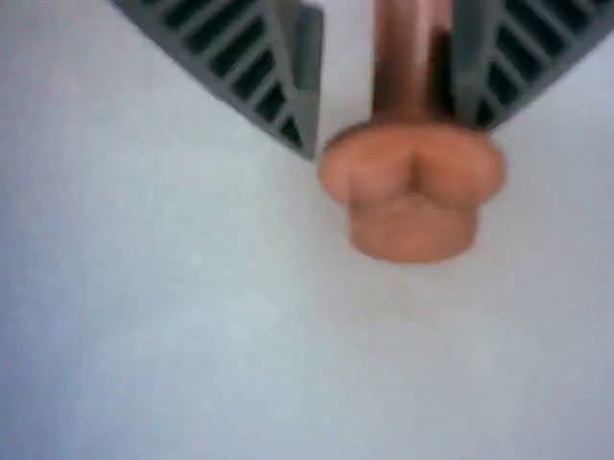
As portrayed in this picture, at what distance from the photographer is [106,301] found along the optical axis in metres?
0.14

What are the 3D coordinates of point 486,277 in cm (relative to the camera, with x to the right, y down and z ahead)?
(5.6, 1.6, 12.8)

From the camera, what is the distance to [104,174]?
120mm

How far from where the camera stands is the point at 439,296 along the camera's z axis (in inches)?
5.16

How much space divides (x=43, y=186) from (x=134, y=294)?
0.04m

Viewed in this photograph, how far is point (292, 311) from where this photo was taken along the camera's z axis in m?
0.13

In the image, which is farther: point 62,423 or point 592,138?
point 62,423

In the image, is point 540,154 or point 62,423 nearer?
point 540,154

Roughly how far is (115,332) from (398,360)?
0.300 feet

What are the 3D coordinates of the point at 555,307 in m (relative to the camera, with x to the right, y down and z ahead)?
(0.078, 0.025, 0.132)

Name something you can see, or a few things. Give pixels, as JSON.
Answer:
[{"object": "bolt", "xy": [413, 192]}]

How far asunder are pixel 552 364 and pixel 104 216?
14.6 centimetres

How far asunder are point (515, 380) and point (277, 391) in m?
0.08

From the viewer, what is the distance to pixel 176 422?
15.5cm

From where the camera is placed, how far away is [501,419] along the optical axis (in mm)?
151

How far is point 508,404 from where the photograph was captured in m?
0.15

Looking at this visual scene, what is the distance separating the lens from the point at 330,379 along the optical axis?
14.4cm
